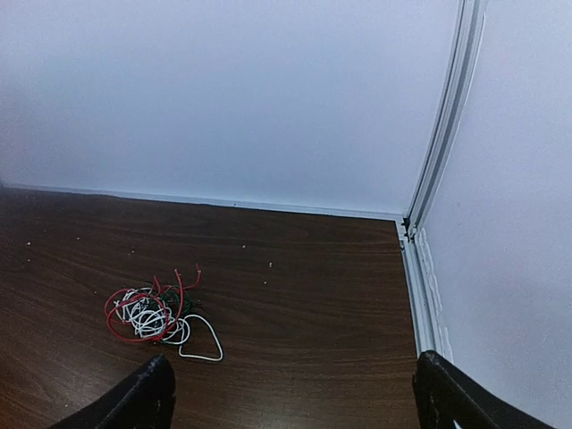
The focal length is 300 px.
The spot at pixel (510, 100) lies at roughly 27 cm from the camera.
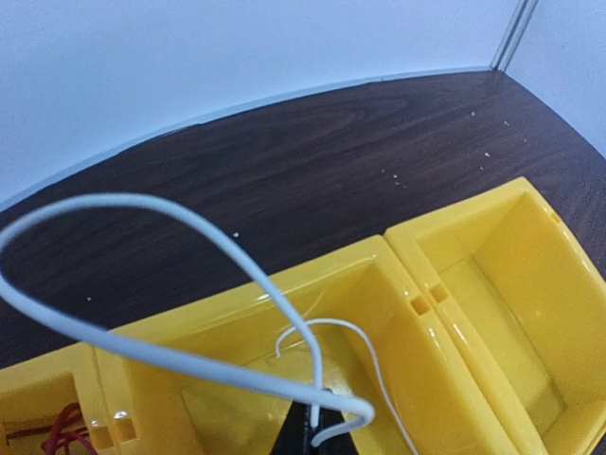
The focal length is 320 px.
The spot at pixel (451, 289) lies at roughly 21 cm from the camera.
